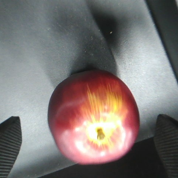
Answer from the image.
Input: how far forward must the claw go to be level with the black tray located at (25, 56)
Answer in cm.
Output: Approximately 7.3 cm
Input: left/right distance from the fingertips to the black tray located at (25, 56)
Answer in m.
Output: 0.060 m left
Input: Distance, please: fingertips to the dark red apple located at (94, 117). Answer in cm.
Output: Approximately 0.8 cm
